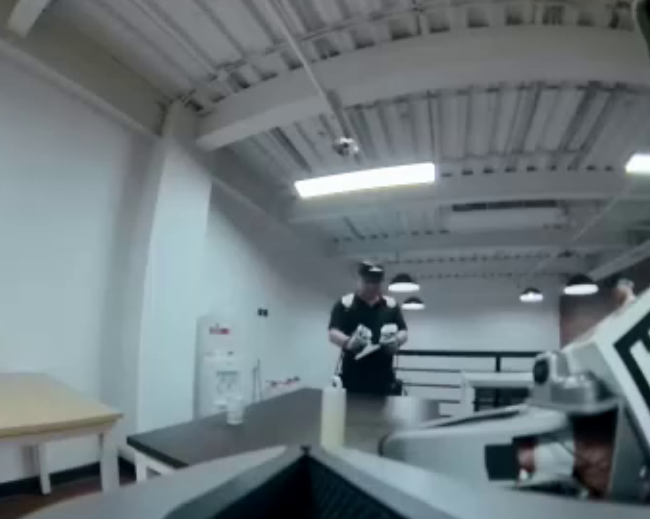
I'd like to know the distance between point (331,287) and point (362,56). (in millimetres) 3892 mm
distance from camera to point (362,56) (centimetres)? 172.3 cm
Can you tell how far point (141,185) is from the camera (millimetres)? 1924 mm
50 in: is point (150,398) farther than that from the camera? yes
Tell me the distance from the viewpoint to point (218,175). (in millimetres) 2629 mm
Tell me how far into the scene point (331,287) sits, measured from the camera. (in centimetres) 517.3 cm
